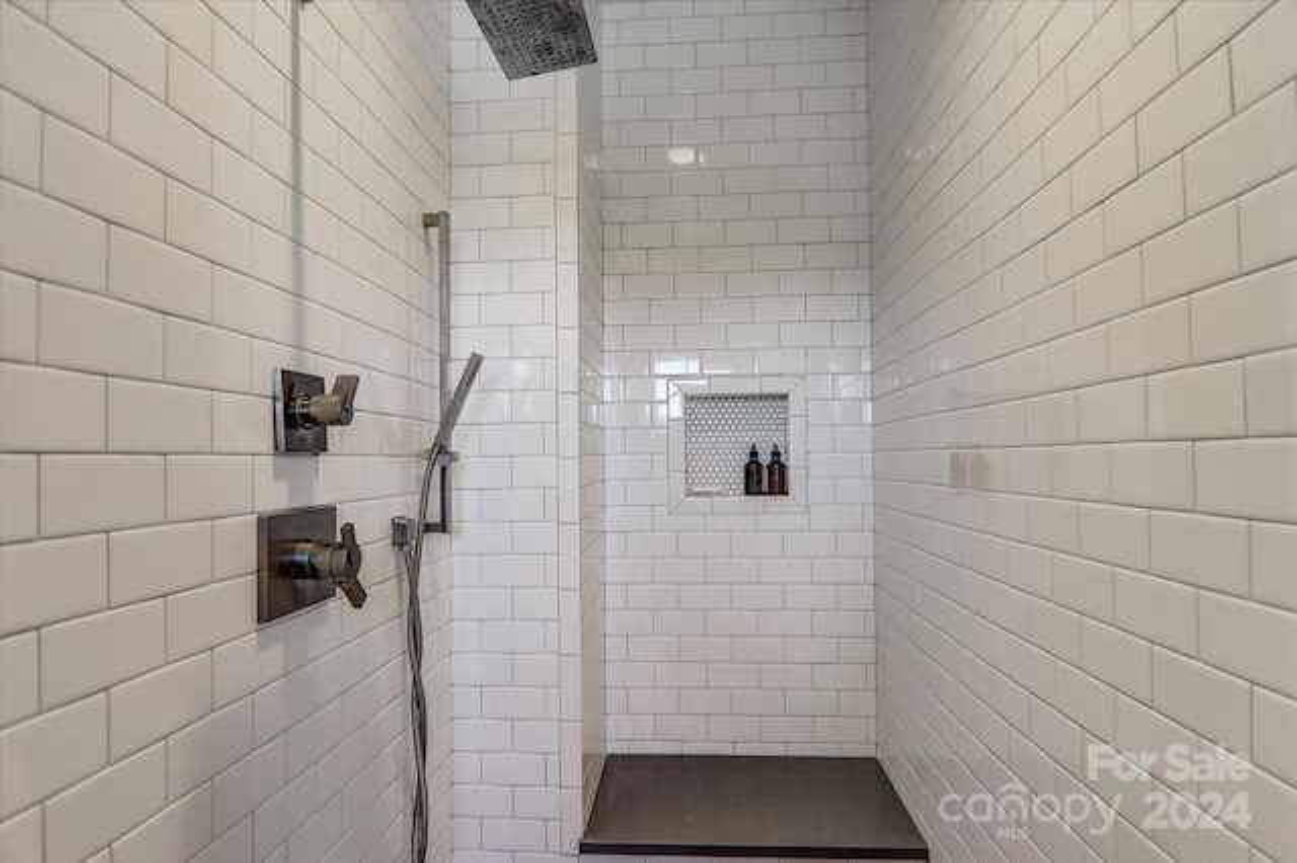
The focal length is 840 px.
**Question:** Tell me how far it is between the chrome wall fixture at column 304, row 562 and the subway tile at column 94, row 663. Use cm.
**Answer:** 27.9

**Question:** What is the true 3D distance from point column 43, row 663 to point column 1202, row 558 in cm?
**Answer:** 104.3

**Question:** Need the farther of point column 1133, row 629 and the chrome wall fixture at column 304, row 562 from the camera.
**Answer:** chrome wall fixture at column 304, row 562

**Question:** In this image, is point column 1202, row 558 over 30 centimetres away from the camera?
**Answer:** Yes

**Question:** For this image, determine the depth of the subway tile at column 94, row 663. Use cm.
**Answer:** 75.3

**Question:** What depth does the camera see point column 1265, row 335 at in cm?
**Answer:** 72.7

